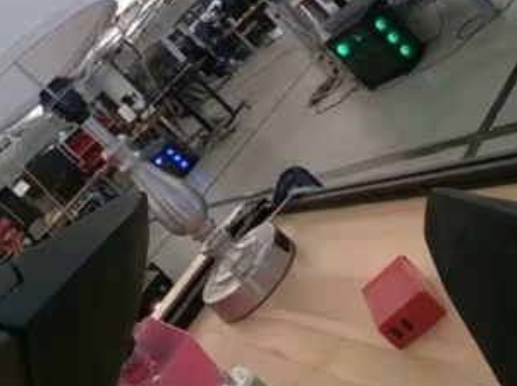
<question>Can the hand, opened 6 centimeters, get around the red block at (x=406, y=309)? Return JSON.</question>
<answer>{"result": true}</answer>
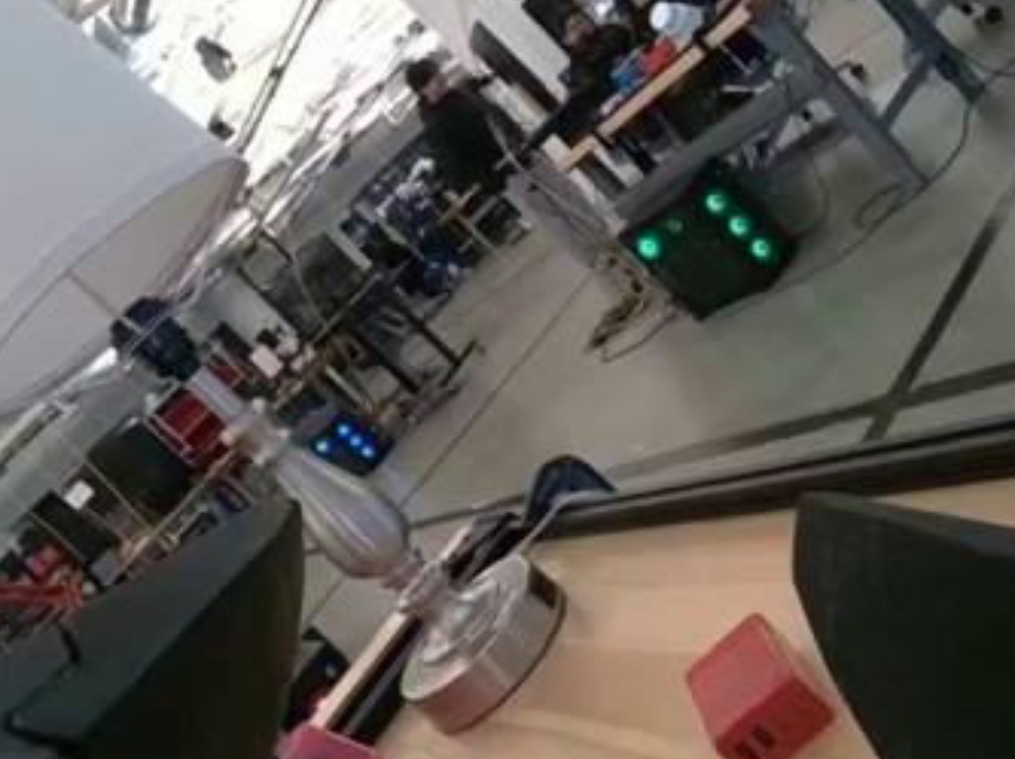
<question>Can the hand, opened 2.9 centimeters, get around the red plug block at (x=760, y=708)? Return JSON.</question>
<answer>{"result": false}</answer>
